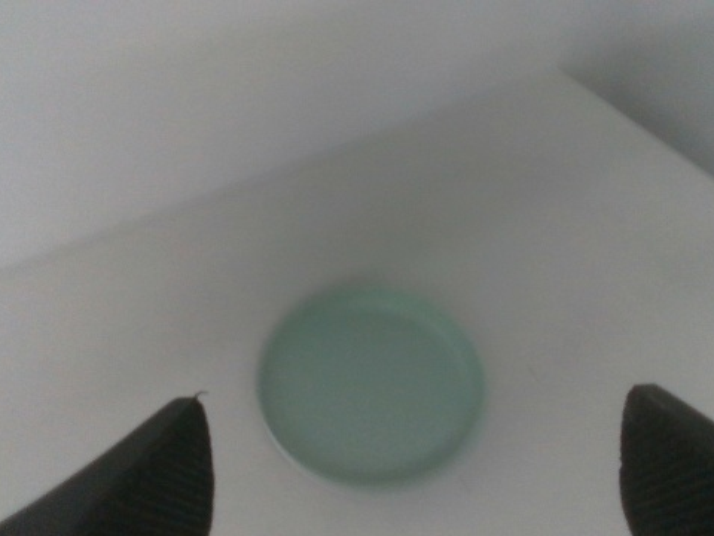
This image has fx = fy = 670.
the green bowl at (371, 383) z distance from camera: 22.5 in
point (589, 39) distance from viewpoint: 35.0 in
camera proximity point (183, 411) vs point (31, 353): Point (183, 411)
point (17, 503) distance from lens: 19.9 in
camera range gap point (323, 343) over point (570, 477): 3.2 in
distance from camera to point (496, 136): 31.3 in
